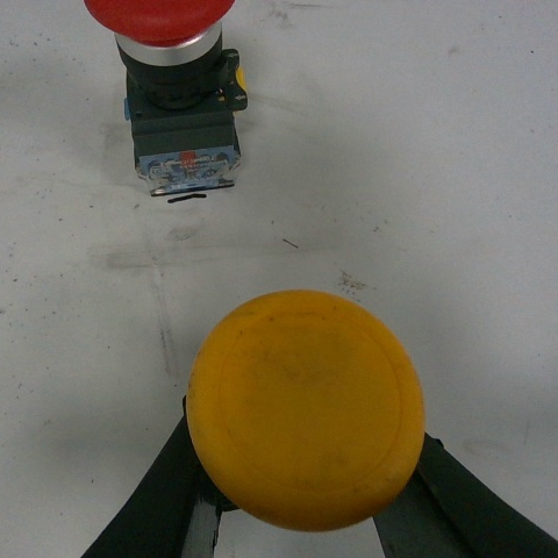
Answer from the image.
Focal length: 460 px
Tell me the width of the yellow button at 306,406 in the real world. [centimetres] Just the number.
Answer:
3.6
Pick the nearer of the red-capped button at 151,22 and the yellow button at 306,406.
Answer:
yellow button
